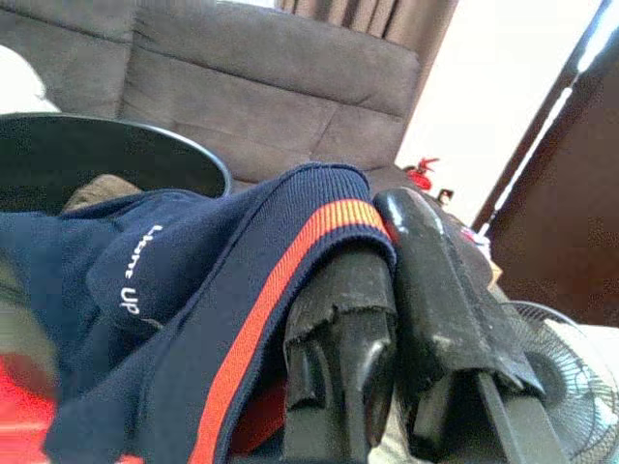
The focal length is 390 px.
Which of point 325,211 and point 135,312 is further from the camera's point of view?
point 135,312

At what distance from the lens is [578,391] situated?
2.684ft

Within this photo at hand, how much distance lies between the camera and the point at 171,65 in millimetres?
1072

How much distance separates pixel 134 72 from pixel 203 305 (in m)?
1.137

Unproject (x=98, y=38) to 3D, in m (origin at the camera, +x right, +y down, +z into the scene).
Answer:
(-0.558, -0.497, 1.028)

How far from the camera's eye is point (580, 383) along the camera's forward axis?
2.720 feet

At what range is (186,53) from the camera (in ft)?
3.534

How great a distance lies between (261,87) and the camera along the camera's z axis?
3.741 ft

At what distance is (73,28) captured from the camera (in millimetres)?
1004

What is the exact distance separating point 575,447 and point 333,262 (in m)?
1.013

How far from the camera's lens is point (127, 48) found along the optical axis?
3.474 ft

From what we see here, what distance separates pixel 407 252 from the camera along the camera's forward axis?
0.215 feet

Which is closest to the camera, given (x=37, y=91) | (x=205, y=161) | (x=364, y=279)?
(x=364, y=279)

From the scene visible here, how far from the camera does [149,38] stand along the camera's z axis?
41.73 inches

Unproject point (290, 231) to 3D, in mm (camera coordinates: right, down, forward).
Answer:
(-4, 1, 79)

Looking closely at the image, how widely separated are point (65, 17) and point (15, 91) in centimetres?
34.9

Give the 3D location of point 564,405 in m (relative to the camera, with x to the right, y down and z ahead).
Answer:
(0.539, 0.379, 0.824)

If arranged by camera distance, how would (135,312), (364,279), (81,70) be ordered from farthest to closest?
(81,70), (135,312), (364,279)

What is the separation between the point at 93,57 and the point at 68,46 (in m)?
0.059

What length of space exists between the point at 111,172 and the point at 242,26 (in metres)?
0.713

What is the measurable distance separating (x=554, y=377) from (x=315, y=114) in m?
0.910

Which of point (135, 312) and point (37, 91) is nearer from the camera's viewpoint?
point (135, 312)

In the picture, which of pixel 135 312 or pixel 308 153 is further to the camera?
pixel 308 153
